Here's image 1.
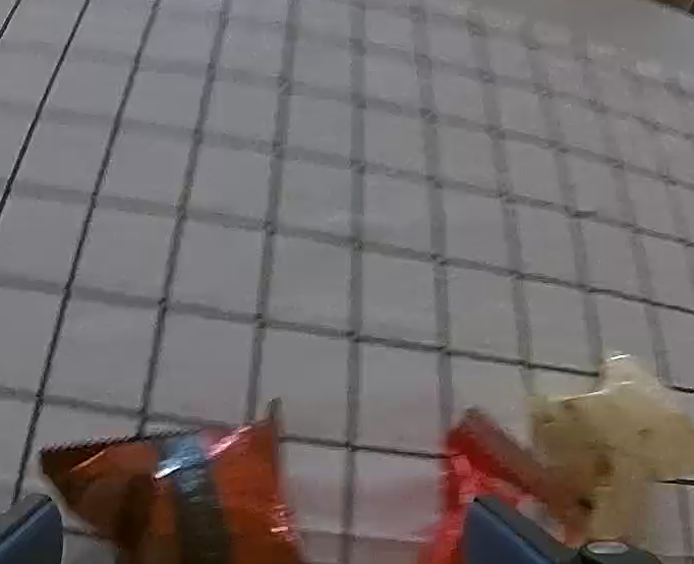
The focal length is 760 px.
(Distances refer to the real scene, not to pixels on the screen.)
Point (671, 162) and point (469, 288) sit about 19.9 cm from each other.
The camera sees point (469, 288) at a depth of 34.7 cm.
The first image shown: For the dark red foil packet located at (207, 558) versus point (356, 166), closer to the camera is the dark red foil packet located at (207, 558).
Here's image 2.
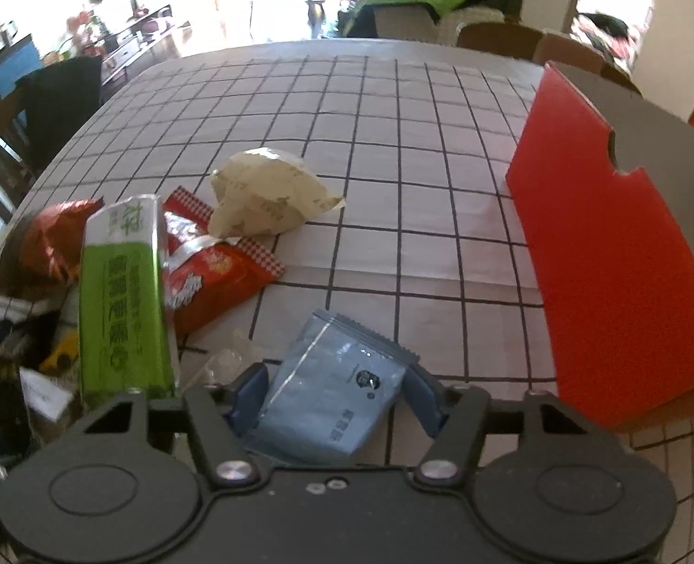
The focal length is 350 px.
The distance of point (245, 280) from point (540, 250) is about 18.5 cm.
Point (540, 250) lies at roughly 20.0 cm from the camera.
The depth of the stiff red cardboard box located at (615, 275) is 12.3 cm.
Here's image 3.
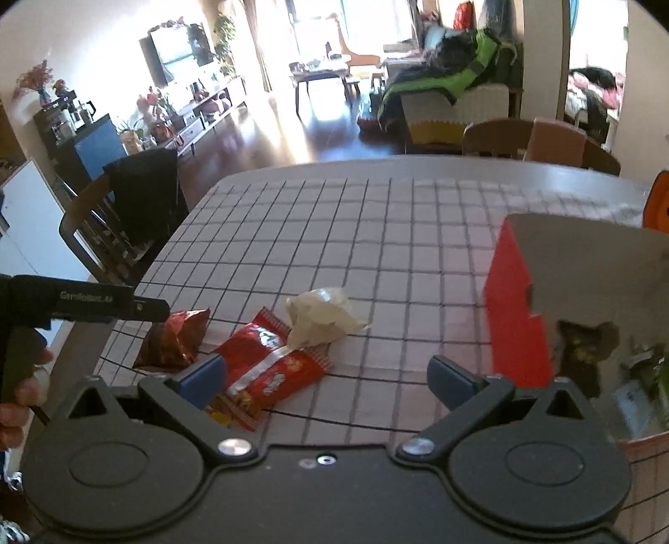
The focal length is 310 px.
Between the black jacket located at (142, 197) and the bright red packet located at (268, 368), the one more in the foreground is the bright red packet.
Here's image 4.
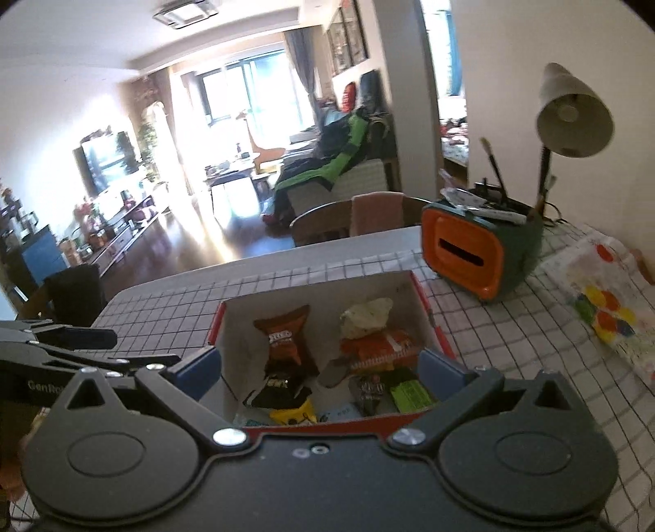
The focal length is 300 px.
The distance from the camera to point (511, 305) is 45.7 cm.
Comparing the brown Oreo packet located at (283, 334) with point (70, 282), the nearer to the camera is the brown Oreo packet located at (283, 334).
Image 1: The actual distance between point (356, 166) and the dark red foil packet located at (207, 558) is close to 22.5 cm.
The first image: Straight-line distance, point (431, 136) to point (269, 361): 16.5 cm.
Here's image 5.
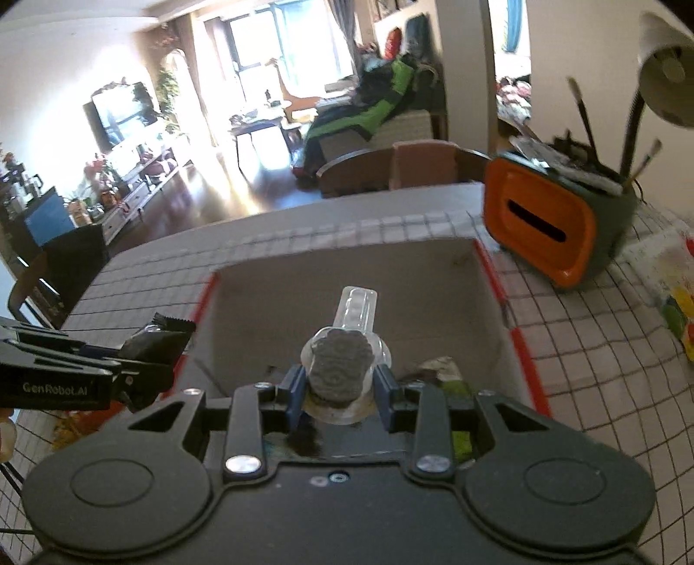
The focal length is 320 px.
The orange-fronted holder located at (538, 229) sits 34.3 cm from the camera.
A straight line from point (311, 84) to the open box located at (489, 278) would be 478.1 cm long.
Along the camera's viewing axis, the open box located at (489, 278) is 25.5 cm out.
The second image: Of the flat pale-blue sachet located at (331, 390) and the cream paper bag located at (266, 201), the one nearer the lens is the flat pale-blue sachet.
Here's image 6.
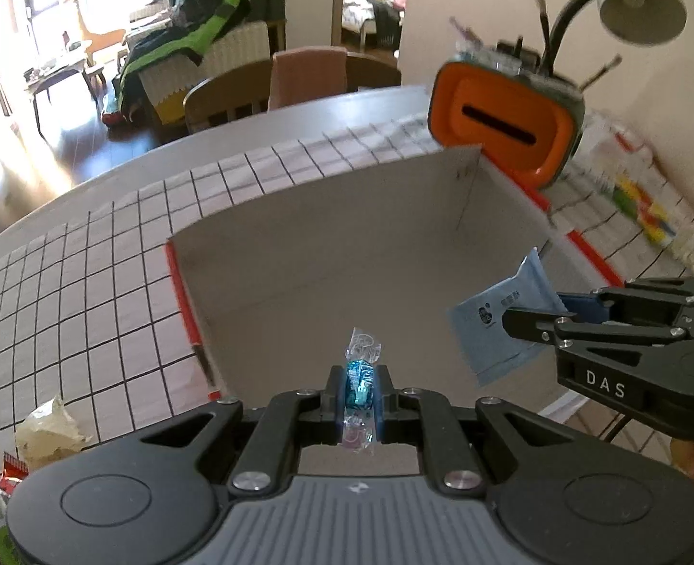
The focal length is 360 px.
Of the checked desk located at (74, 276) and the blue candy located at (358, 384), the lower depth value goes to the blue candy.
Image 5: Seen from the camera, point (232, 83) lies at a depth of 375.5 cm.
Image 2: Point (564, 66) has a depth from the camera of 16.7 cm.
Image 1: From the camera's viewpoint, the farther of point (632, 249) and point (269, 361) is point (632, 249).
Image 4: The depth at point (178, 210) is 419.3 cm.
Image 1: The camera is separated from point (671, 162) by 44.9 cm.
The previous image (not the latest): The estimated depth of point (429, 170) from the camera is 71.7 cm.
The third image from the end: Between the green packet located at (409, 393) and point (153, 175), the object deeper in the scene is point (153, 175).
